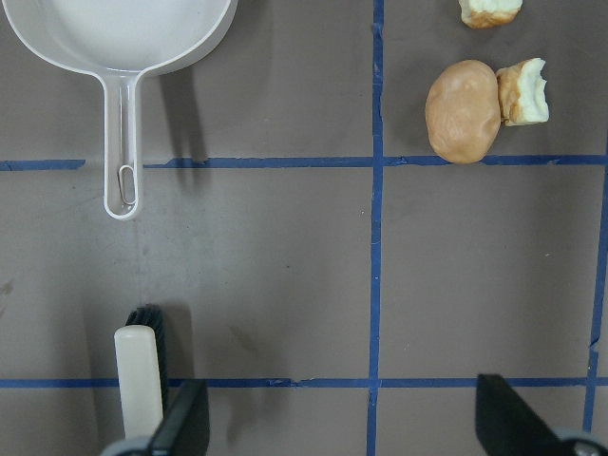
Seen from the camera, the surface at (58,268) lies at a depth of 47 cm.
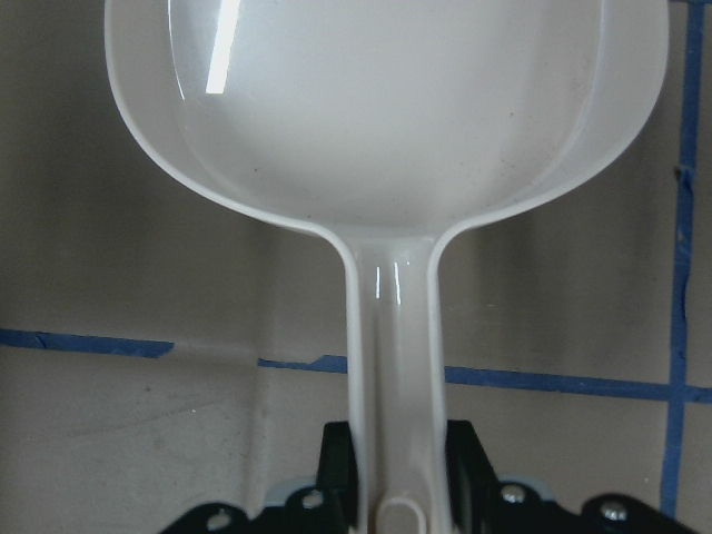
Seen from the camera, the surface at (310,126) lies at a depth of 24 cm.
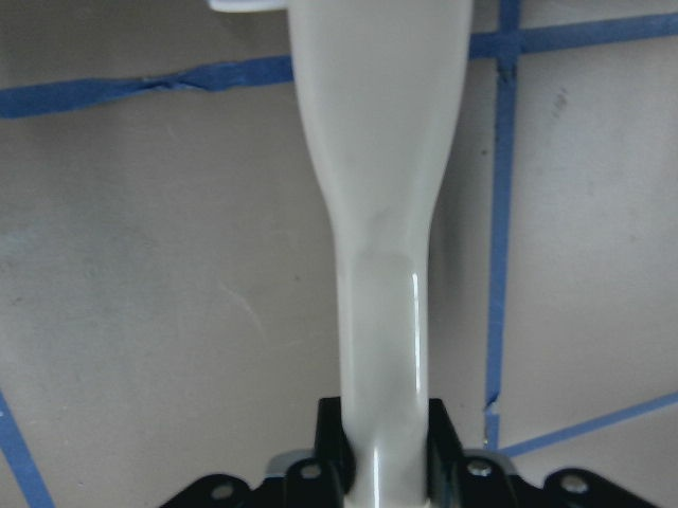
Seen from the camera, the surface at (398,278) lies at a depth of 13 cm.
